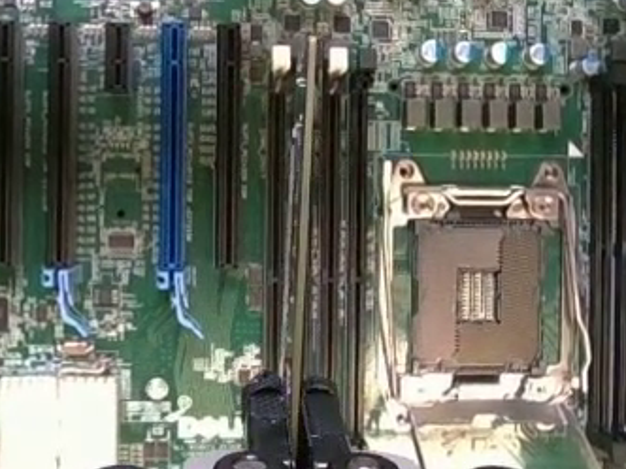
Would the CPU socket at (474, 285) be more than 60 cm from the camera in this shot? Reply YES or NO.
NO.
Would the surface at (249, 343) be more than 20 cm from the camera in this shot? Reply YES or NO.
YES.
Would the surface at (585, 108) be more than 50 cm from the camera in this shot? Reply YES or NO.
NO.
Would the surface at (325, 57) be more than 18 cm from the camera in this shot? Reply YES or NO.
YES.
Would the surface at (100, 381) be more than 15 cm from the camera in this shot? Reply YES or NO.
YES.
